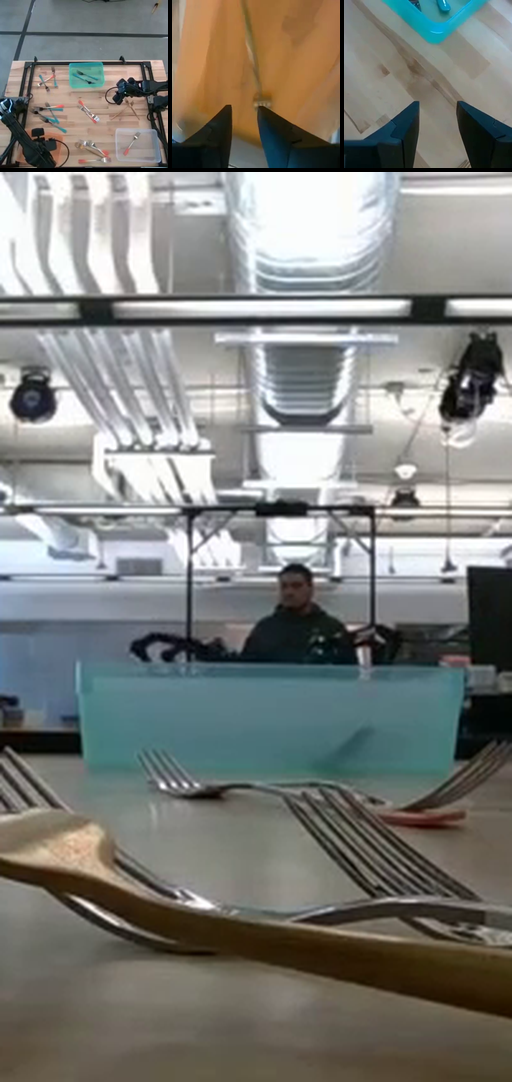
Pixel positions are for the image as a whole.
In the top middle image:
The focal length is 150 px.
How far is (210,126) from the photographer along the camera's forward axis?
6.9cm

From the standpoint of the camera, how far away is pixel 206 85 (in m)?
0.237

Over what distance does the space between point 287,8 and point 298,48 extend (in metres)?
0.049

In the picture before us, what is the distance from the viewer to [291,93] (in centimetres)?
23.0

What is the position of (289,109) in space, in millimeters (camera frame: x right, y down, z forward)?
(50, 40, 244)

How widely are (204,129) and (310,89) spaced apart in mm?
188

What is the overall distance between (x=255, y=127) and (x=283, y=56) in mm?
133

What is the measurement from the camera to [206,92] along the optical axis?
0.798 ft

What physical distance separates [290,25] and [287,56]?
0.038 m

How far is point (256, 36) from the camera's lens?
197 mm

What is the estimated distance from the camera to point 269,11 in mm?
183

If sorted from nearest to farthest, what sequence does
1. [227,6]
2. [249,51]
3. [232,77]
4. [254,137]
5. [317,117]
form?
[227,6]
[249,51]
[232,77]
[317,117]
[254,137]

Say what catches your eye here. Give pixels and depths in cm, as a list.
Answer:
- gold utensil [252, 56]: 20.8 cm

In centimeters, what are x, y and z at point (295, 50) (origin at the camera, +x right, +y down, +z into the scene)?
(4.9, -4.3, 20.2)

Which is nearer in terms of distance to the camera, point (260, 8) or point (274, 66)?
point (260, 8)

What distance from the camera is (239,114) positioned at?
25.8cm

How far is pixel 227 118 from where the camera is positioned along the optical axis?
0.266ft
